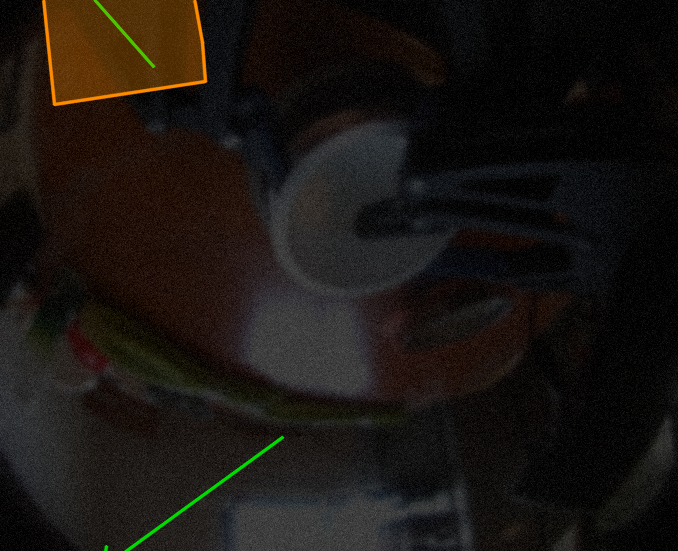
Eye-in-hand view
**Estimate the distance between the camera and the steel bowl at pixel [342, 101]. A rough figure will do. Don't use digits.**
Twelve centimetres

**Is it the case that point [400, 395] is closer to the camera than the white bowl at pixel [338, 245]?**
No

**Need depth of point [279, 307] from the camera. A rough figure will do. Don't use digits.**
Twenty-nine centimetres

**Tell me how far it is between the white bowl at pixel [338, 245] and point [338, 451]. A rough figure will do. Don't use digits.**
One hundred forty-three centimetres

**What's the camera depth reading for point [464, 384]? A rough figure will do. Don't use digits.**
Fifty-six centimetres

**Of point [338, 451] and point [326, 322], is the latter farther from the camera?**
No

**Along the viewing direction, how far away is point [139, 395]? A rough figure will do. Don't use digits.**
Forty-three centimetres

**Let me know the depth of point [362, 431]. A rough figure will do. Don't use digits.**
One hundred twenty-six centimetres

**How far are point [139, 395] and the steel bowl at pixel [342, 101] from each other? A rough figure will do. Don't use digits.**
Seventy-two centimetres

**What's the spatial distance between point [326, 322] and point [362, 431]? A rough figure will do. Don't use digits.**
One hundred thirty-one centimetres

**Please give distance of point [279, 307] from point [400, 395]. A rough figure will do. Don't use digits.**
Forty-two centimetres

